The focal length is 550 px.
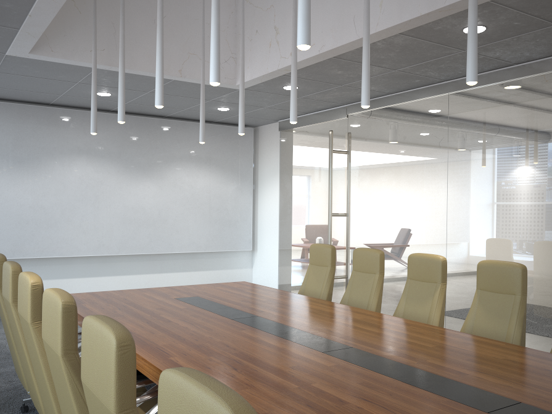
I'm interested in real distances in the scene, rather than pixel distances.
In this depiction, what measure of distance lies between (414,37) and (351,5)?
70 cm

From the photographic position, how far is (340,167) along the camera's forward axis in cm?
897

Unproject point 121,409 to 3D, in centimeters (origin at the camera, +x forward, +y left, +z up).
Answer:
(176, 50, -66)

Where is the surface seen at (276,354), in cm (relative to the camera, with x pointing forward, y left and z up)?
(343, 0, -93)

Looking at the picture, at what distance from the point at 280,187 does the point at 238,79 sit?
336 centimetres

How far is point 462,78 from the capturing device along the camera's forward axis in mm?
6923

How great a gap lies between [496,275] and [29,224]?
23.7 ft

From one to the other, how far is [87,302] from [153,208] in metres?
4.83

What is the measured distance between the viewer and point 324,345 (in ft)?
12.1

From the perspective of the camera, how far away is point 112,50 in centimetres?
656

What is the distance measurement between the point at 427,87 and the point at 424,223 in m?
1.84

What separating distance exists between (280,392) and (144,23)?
5412 mm

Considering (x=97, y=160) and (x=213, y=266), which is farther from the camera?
(x=213, y=266)

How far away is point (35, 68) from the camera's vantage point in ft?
22.2

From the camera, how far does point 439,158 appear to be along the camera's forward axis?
7254mm

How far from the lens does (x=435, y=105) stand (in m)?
7.33

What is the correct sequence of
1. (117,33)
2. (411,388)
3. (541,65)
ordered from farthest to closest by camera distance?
(117,33) > (541,65) > (411,388)

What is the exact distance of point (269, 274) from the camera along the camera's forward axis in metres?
10.8

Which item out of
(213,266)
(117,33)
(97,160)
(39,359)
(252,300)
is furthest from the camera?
(213,266)

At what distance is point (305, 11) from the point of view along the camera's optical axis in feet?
9.05

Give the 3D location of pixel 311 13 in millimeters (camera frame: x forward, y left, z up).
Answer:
(6038, -393, 2128)

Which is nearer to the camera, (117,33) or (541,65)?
(541,65)

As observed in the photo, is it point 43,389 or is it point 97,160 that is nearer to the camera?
point 43,389
